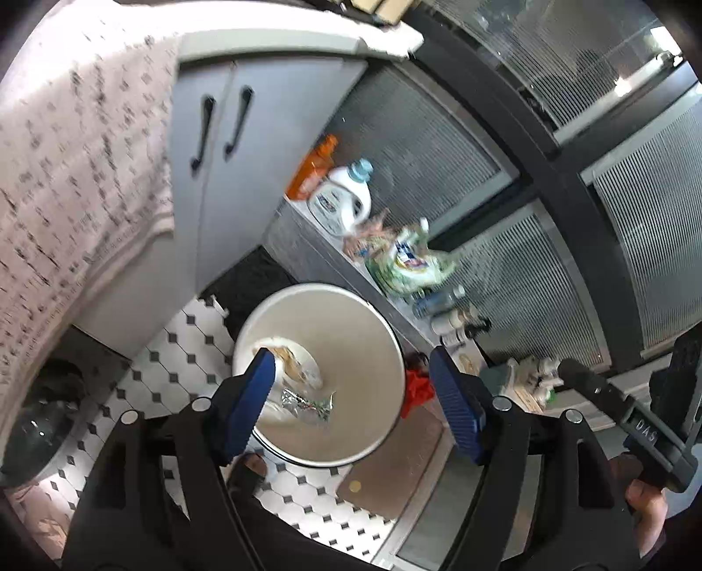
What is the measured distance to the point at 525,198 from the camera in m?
0.544

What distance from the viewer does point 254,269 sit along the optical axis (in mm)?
1009

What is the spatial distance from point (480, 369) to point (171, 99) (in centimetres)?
117.4

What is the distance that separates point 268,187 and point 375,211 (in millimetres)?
346

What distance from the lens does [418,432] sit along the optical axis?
114.6 centimetres

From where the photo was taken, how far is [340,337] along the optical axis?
452 millimetres

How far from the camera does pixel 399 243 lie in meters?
0.756

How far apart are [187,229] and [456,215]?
66.9cm

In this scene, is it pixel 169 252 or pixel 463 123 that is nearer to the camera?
pixel 169 252

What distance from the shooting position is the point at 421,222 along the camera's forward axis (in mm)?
685

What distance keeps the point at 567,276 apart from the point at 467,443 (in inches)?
31.77

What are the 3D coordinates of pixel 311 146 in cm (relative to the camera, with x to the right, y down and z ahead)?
(-10.0, -34.3, 62.0)

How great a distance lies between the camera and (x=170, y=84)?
152 mm

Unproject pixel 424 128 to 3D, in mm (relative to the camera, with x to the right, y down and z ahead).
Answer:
(188, -393, 592)

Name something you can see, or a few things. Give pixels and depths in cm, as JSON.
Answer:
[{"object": "crumpled foil wrapper", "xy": [307, 402], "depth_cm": 47.5}, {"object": "round white trash bin", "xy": [364, 334], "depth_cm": 41.8}]

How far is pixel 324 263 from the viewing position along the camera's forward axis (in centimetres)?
91.6

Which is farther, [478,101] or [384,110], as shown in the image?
[384,110]

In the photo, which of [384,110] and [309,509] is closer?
[384,110]
